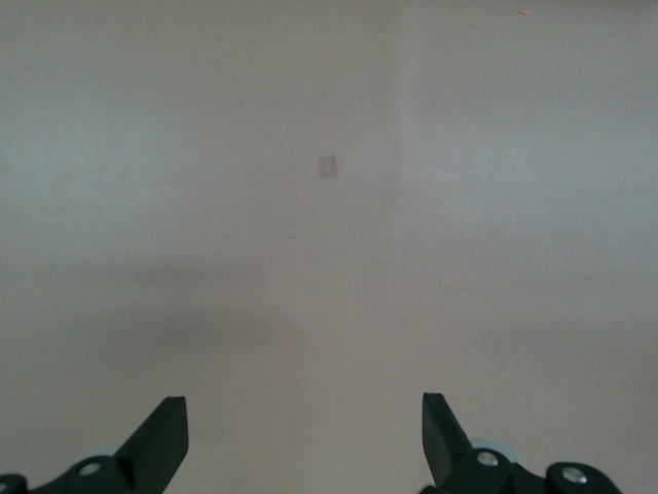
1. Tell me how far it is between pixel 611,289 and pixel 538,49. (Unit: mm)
362
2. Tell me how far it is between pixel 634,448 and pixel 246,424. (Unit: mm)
601
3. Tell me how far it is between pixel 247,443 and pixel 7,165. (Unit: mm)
521
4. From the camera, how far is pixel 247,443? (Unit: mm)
599
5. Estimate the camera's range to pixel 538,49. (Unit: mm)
548
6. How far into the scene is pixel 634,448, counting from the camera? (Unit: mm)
615
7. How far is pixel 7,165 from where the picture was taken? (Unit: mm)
545
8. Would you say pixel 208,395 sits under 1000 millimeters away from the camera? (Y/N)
Y.
